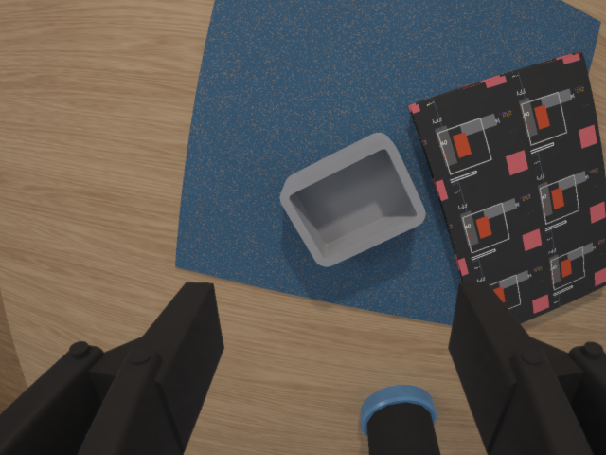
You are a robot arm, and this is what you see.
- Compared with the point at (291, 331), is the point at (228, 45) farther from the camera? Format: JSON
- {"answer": false}
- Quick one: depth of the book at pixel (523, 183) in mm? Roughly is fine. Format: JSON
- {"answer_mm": 311}
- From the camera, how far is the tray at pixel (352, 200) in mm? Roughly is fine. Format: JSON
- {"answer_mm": 338}
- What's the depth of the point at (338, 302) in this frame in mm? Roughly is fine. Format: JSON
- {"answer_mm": 382}
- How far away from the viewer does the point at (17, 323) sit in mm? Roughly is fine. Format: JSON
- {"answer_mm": 437}
